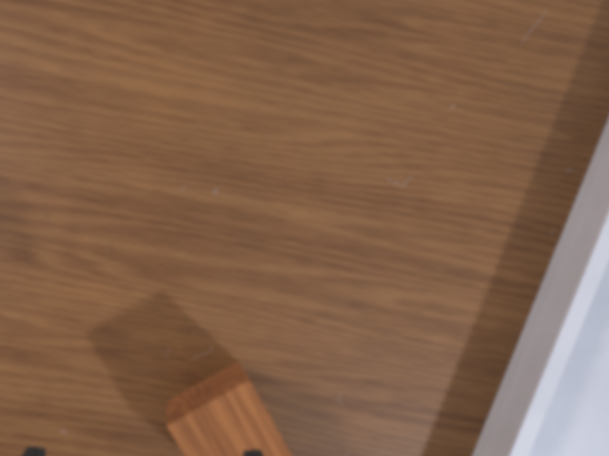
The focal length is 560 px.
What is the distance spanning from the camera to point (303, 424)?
0.729 feet

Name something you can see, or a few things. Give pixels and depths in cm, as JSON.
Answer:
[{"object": "block", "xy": [223, 430], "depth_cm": 18.3}]

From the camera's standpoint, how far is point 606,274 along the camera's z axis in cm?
25.0

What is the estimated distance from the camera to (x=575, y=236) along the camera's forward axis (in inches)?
9.50

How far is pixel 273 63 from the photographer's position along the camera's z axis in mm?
226
